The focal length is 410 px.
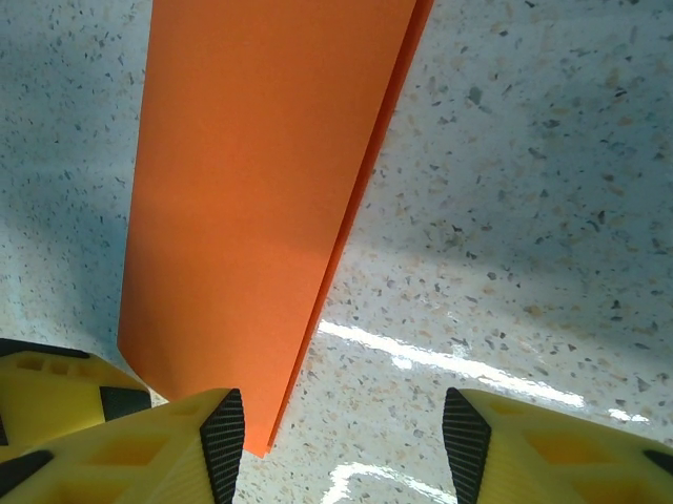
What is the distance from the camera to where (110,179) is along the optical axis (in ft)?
0.595

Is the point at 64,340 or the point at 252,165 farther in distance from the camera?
the point at 64,340

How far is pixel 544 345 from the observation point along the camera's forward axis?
4.34 inches

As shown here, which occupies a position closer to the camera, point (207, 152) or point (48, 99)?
point (207, 152)

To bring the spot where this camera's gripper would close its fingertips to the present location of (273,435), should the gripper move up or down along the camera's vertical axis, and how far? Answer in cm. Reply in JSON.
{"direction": "down", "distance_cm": 4.1}

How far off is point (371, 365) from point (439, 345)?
0.084 ft

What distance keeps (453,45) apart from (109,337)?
21.0 centimetres

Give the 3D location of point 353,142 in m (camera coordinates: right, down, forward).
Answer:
(0.005, -0.034, 0.122)

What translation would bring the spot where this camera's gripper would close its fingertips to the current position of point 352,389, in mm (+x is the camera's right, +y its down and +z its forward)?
(4, 12, 52)

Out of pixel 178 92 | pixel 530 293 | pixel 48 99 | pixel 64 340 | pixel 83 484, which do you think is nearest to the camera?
pixel 83 484

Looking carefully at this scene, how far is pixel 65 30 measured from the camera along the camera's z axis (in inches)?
6.74

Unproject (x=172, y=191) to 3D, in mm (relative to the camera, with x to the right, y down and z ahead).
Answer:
(-66, -26, 163)

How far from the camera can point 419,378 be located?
131 millimetres

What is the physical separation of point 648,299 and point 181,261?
0.157 meters

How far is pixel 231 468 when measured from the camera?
85 mm

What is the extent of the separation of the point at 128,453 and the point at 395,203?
88 millimetres

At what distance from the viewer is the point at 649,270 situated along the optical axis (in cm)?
9.5

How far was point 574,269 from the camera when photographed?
0.335ft

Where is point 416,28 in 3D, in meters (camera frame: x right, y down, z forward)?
(0.020, -0.059, 0.105)

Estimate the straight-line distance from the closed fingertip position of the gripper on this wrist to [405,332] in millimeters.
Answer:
43

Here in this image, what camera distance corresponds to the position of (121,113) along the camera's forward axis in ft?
0.550

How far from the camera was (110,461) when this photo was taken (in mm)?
67

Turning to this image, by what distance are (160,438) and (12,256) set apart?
0.806ft

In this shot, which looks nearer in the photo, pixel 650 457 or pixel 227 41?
pixel 650 457

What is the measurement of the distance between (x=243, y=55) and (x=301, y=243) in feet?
0.209

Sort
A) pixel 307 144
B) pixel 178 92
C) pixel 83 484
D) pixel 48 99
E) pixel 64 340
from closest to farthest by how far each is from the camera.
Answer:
pixel 83 484 < pixel 307 144 < pixel 178 92 < pixel 48 99 < pixel 64 340

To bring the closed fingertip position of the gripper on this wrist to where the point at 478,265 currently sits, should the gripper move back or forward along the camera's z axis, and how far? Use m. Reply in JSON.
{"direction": "forward", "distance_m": 0.020}
